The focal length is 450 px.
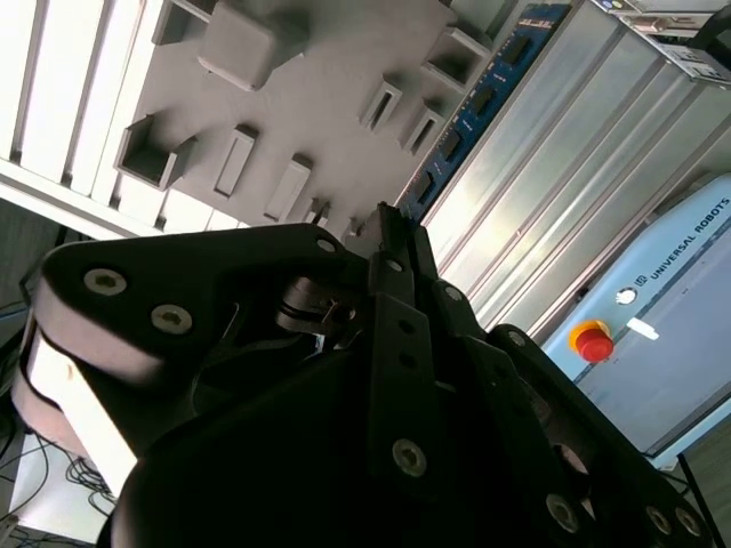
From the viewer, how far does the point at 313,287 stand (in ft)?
0.360

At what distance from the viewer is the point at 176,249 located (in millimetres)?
90

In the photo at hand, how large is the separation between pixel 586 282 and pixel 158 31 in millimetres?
393

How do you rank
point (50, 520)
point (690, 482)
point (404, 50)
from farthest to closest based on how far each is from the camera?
point (50, 520), point (690, 482), point (404, 50)

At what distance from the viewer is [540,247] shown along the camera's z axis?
0.401 meters

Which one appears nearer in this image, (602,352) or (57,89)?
(57,89)

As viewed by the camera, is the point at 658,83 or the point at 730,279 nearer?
the point at 658,83

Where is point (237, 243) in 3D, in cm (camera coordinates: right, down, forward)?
(-2.8, -0.6, 10.1)

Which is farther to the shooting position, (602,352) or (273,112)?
(602,352)

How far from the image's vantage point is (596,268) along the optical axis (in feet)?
1.345

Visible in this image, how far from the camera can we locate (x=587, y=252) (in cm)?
40.4

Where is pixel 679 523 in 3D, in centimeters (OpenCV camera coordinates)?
(6.0, 4.8, 8.5)

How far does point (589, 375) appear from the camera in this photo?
434mm

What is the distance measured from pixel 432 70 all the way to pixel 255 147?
0.476 ft

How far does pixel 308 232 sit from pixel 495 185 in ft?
0.944

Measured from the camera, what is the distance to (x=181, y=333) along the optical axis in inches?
2.87

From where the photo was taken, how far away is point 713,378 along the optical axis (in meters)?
0.454

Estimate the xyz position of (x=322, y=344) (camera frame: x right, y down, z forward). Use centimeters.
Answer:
(-1.0, 1.8, 11.4)

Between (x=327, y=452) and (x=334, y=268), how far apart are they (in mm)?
54

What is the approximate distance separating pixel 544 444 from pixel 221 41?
19.0 centimetres

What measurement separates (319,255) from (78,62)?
1.061 ft

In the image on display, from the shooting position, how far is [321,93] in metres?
0.329

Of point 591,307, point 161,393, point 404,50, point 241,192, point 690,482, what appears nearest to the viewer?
point 161,393
